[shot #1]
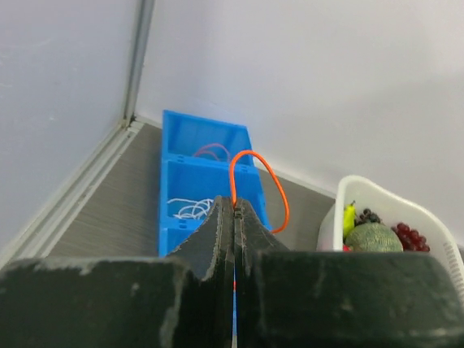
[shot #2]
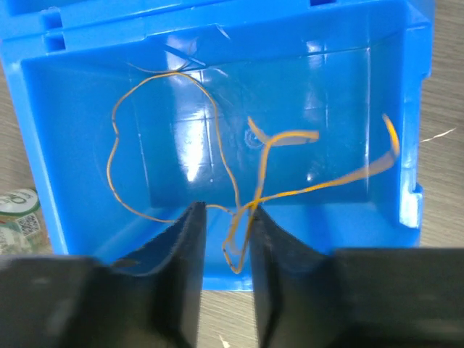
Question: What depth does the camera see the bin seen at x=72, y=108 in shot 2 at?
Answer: 18.4 cm.

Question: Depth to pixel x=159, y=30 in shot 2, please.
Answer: Pixel x=159, y=30 in shot 2 sits about 13.7 cm away.

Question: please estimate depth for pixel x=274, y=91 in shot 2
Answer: Around 23.6 cm.

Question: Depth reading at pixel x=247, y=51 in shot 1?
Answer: Maybe 71.0 cm.

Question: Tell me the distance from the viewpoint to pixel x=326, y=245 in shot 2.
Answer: About 19.4 cm.

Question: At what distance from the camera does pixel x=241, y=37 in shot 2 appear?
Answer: I'd estimate 15.4 cm.

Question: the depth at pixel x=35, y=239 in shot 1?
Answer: Roughly 55.9 cm.

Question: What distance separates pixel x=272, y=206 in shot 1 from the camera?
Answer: 78.4 cm, roughly.

